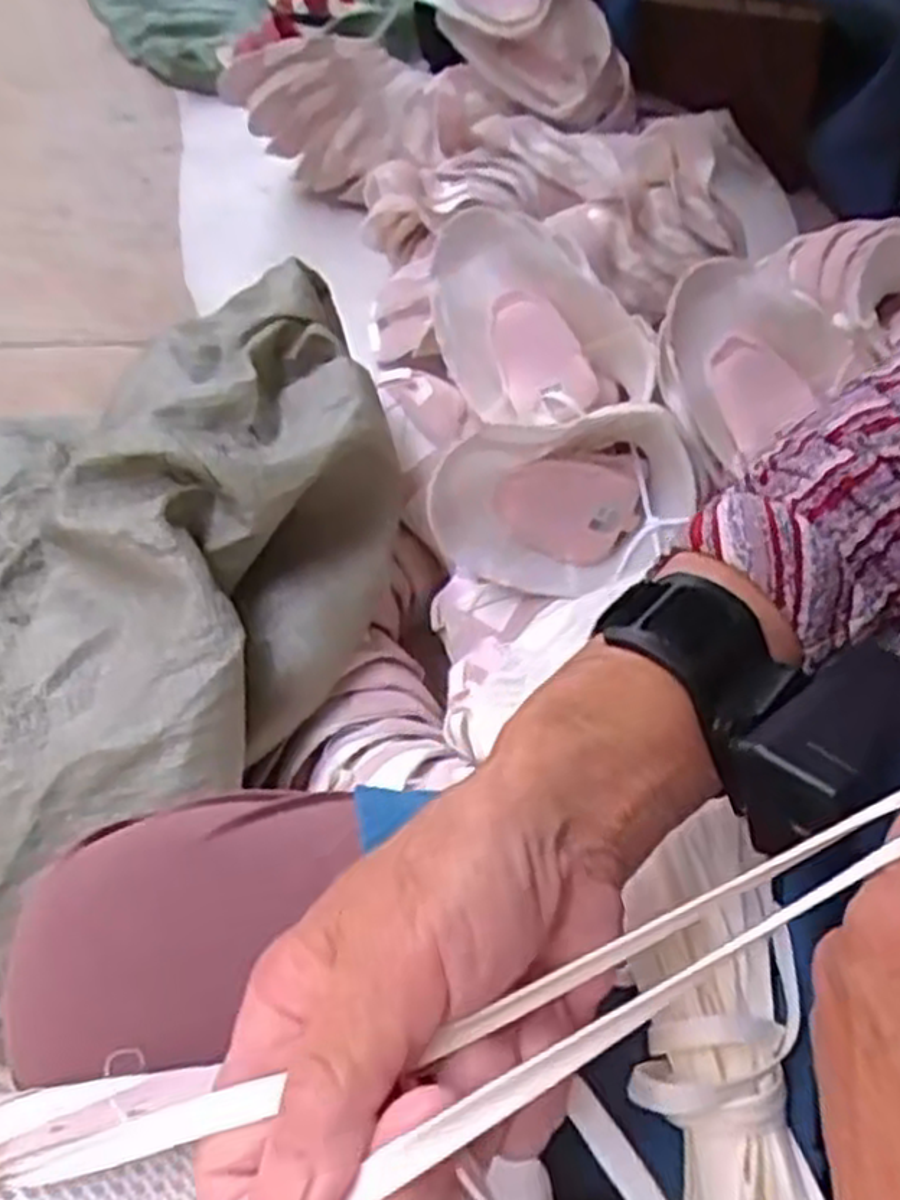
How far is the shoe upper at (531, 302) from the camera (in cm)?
81.2
